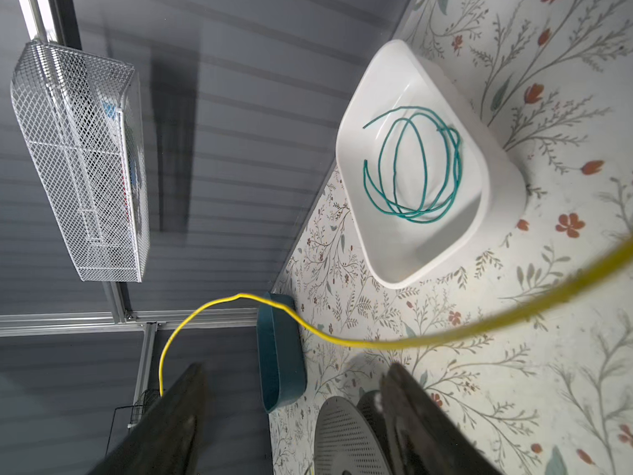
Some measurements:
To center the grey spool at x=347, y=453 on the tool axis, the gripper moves 64 millimetres to the right and 294 millimetres down.
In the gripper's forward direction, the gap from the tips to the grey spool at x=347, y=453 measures 117 millimetres.
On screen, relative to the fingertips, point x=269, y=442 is lower.
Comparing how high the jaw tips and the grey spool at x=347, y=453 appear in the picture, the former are higher.
